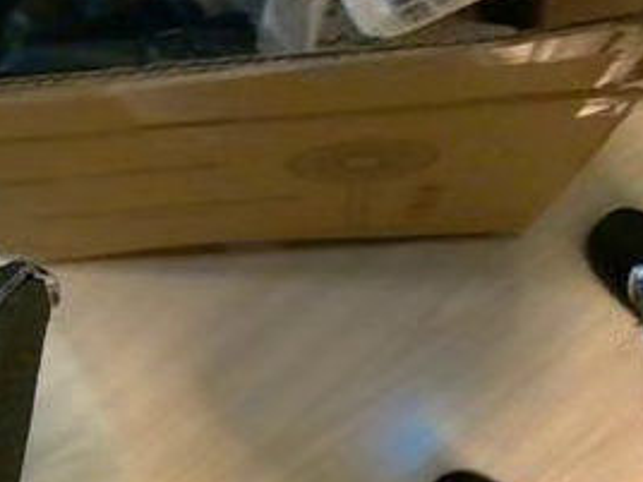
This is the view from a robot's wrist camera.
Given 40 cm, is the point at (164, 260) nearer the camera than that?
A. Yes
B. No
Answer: B
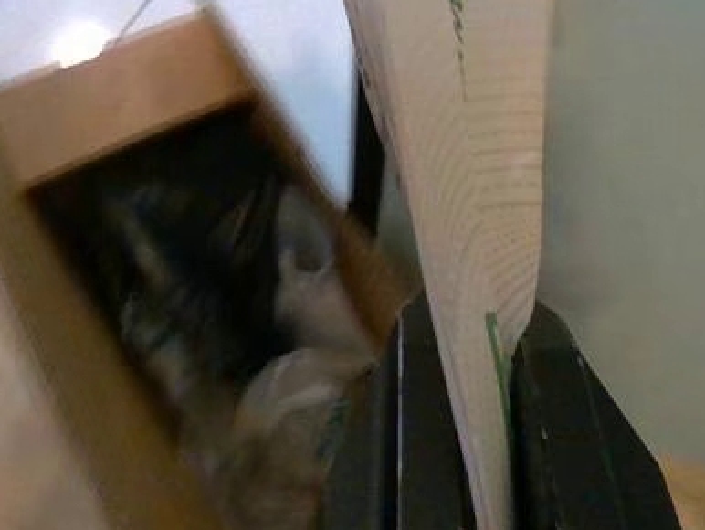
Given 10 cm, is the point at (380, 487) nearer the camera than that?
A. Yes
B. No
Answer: A
